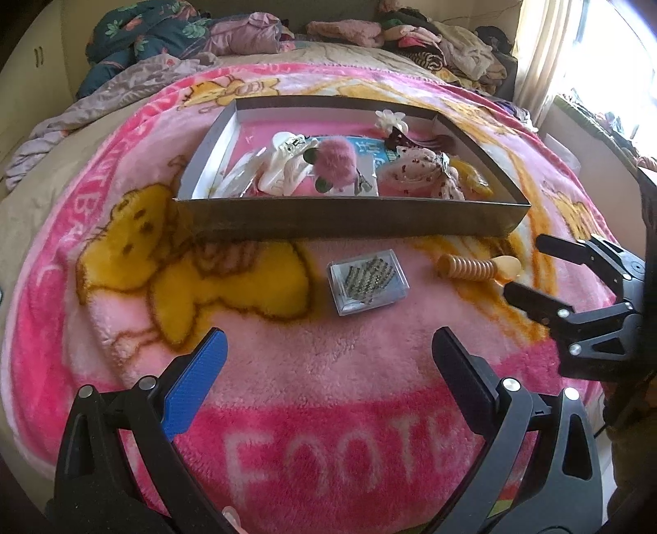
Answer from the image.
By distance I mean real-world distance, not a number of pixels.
direct distance pixel 335,332–pixel 361,79 - 60.6 cm.
measured depth of pixel 228,178 - 19.6 cm.
measured depth of pixel 335,332 - 15.2 cm.
distance camera to pixel 501,316 - 16.9 cm.
pixel 253,98 camera distance - 27.7 cm.
closest to lens, pixel 285,136 or pixel 361,79 - Pixel 285,136.
pixel 284,304 range from camera - 15.7 cm.
